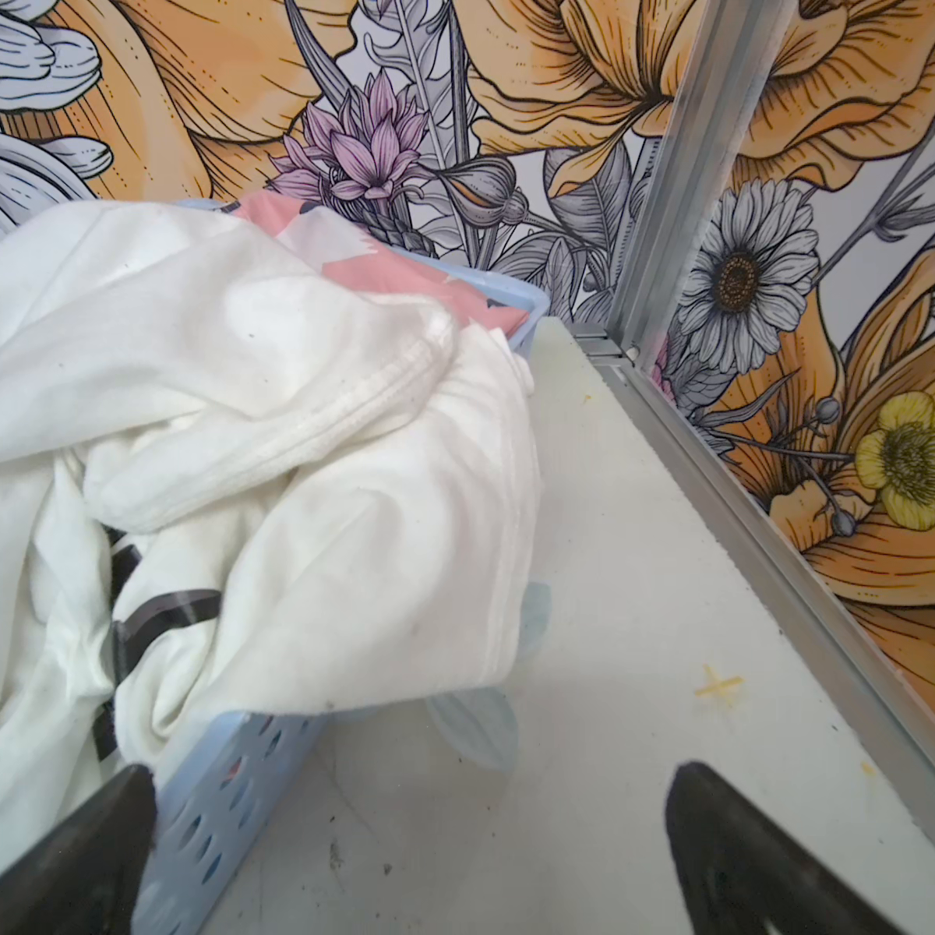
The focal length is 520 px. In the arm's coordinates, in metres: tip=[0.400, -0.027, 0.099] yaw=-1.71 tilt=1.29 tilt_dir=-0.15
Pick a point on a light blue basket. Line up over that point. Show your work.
Light blue basket: pixel (242, 767)
Spot straight below the gripper: (394, 911)
Gap right in the image ≈ -0.039 m
Gap up in the image ≈ 0.017 m
Image right, in the arm's axes = (cos(yaw), sin(yaw)) = (cos(-1.71), sin(-1.71)) = (-0.139, -0.990)
Image up, in the arm's axes = (-sin(yaw), cos(yaw)) = (0.990, -0.139)
Move = gap right × image right + gap up × image up = -0.039 × (-0.139, -0.990) + 0.017 × (0.990, -0.139) = (0.022, 0.036) m
New position = tip + move = (0.400, -0.027) + (0.022, 0.036) = (0.422, 0.009) m
Length of the move = √(0.022² + 0.036²) = 0.042 m
Lined up already (within 0.02 m)? 0.042 ≥ 0.02, so no
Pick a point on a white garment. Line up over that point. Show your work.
White garment: pixel (139, 378)
Spot straight below the gripper: (394, 911)
Gap right in the image ≈ -0.074 m
Gap up in the image ≈ 0.092 m
Image right, in the arm's axes = (cos(yaw), sin(yaw)) = (cos(-1.71), sin(-1.71)) = (-0.139, -0.990)
Image up, in the arm's axes = (-sin(yaw), cos(yaw)) = (0.990, -0.139)
Move = gap right × image right + gap up × image up = -0.074 × (-0.139, -0.990) + 0.092 × (0.990, -0.139) = (0.101, 0.060) m
New position = tip + move = (0.400, -0.027) + (0.101, 0.060) = (0.501, 0.033) m
Length of the move = √(0.101² + 0.060²) = 0.117 m
Lined up already (within 0.02 m)? 0.117 ≥ 0.02, so no
